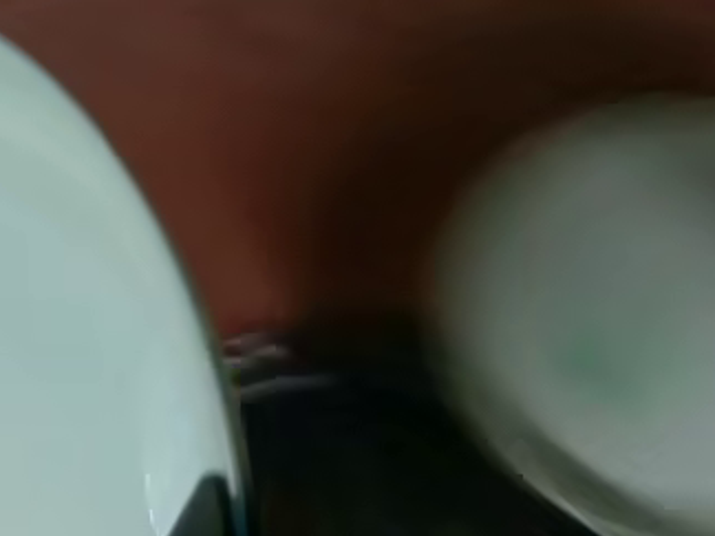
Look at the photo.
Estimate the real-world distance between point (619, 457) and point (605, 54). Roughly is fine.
187 mm

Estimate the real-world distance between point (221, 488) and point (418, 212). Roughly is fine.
294 mm

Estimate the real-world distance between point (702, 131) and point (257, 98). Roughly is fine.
227 mm

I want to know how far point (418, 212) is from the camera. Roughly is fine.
370 mm

